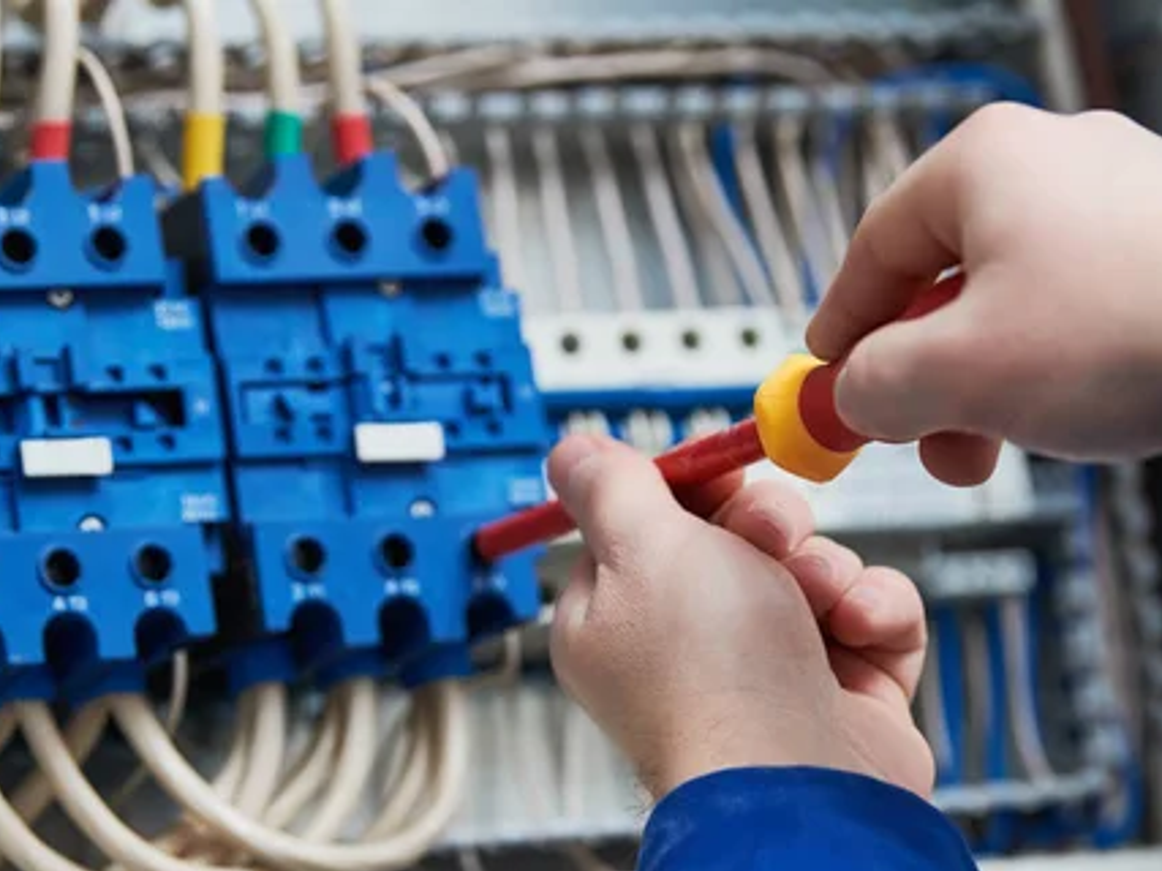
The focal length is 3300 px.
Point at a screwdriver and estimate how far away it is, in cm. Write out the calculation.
Location: (752, 442)
Endpoints: (480, 556), (959, 289)
Span in pixels = √((959 − 480)² + (556 − 289)²) = 548 px
Physical span ≈ 13.7 cm
Depth = focal length × physical span / span in pixels = 3300 × 13.7 / 548 = 82.5 cm
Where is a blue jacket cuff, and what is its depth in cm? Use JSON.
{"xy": [812, 856], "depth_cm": 76.9}
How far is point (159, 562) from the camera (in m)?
0.952
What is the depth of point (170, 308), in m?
0.980
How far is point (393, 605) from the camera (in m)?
0.978
